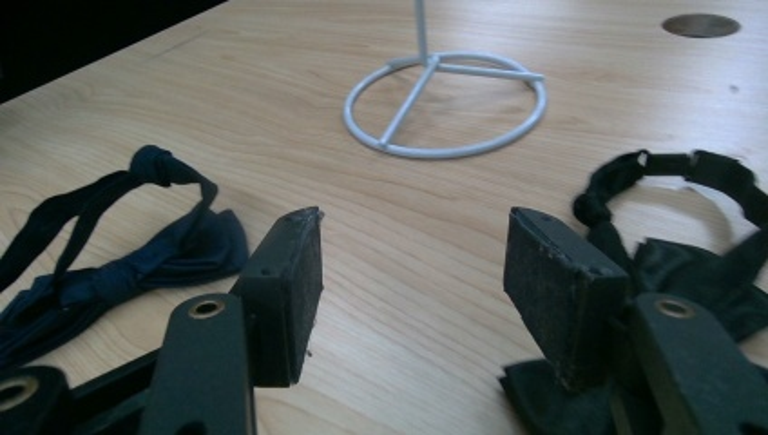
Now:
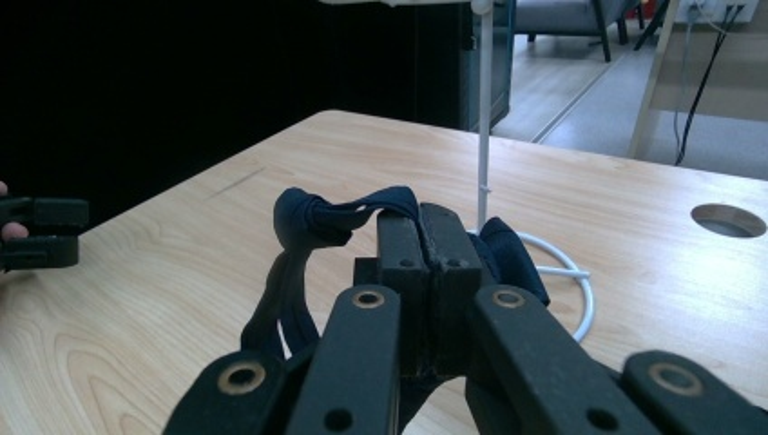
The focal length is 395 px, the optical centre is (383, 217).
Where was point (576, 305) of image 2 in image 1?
[527, 106]
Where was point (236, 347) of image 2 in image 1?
hidden
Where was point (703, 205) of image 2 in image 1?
[676, 16]
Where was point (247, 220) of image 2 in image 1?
[185, 73]
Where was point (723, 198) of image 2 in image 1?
[698, 9]
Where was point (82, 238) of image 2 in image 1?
[6, 105]
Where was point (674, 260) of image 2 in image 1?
[637, 62]
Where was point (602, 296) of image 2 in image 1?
[555, 96]
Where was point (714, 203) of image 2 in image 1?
[688, 14]
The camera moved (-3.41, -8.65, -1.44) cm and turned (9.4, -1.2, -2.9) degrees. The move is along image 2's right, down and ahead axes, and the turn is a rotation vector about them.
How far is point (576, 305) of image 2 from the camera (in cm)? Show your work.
In image 1: (527, 106)
Lens distortion: small
With the camera's turn undone = (527, 106) rotated by (-9.4, 1.2, 2.9) degrees = (536, 180)
Parallax in y = 180 - 305 = -125 px
Pixels from centre = 180 - 217 = -37 px
Depth = (focal length · move down - pixels from centre · move ahead) / parallax = (395 · (-8.65) - (-37) · (-1.44)) / (-125) = (-3416.75 - 53.28) / (-125) = -3470.03 / (-125) = 27.8 cm
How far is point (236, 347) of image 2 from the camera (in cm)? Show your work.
In image 1: hidden, so can't triangulate
Depth by eye ≈ 28.0 cm
